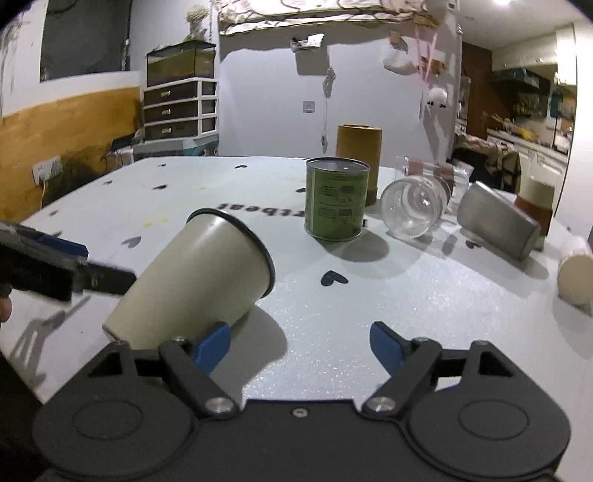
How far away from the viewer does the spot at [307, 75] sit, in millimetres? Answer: 1018 millimetres
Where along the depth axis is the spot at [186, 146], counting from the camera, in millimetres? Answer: 1023 millimetres
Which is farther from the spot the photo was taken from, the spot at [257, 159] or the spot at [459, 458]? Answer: the spot at [257, 159]
